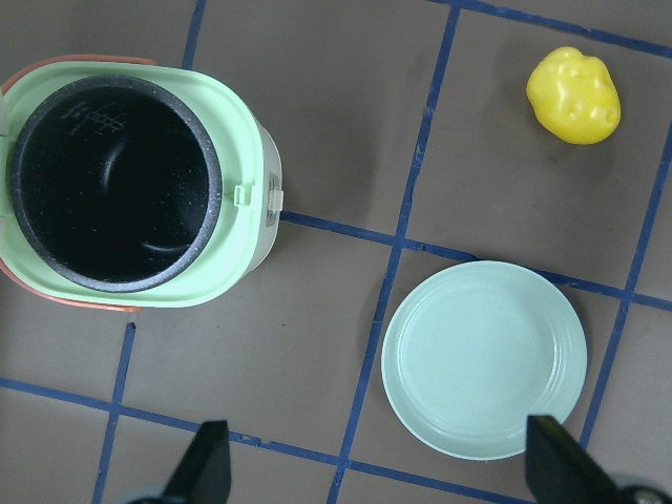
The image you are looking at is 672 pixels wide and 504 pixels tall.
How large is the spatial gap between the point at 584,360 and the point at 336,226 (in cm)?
27.9

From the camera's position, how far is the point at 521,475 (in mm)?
510

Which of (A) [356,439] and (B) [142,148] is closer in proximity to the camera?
(B) [142,148]

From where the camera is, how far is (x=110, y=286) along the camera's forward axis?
12.88 inches

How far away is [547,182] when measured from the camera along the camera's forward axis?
48.3 cm

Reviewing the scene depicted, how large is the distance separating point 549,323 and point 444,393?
0.413 feet

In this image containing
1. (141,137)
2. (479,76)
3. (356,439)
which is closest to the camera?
(141,137)

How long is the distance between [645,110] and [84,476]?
27.19 inches

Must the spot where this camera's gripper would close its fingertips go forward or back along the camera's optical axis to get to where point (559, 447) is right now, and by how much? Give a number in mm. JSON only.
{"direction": "back", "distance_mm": 34}

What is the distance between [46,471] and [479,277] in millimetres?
501

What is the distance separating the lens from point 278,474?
0.515 meters

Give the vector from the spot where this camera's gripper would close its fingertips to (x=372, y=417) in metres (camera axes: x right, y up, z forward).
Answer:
(0.021, -0.116, 0.348)

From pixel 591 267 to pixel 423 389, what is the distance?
210 mm

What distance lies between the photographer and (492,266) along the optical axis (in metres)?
0.471

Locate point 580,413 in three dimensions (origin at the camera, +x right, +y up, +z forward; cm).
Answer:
(24.7, -17.1, 50.3)

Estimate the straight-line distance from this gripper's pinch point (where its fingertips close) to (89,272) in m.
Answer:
0.262

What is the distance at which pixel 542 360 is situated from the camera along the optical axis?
491mm

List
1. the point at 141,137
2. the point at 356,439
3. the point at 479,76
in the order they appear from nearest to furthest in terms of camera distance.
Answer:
the point at 141,137 < the point at 479,76 < the point at 356,439

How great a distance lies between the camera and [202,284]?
34.0 cm

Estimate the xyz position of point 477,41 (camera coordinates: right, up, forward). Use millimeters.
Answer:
(132, 203, 473)

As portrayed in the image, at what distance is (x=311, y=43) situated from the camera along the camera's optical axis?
477 millimetres

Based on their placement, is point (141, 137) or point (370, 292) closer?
point (141, 137)

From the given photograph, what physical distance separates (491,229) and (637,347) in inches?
7.65

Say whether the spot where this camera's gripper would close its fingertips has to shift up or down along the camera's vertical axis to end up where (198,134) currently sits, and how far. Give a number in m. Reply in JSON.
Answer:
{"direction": "up", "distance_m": 0.135}

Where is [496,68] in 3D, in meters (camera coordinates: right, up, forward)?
(0.151, 0.176, 0.475)

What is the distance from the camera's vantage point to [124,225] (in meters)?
0.424
